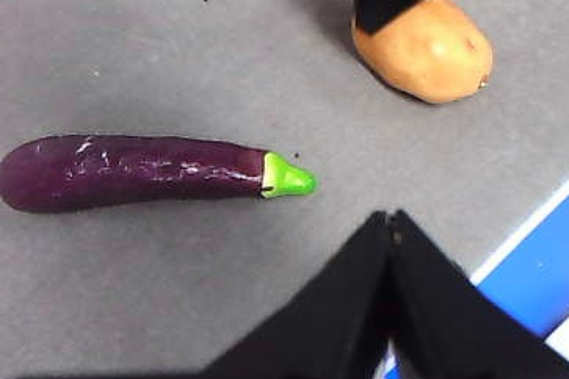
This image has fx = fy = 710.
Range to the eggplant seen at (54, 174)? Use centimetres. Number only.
37.7
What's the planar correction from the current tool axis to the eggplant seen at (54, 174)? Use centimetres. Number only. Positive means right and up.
(-17.7, -10.3)
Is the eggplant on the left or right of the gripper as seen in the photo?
left
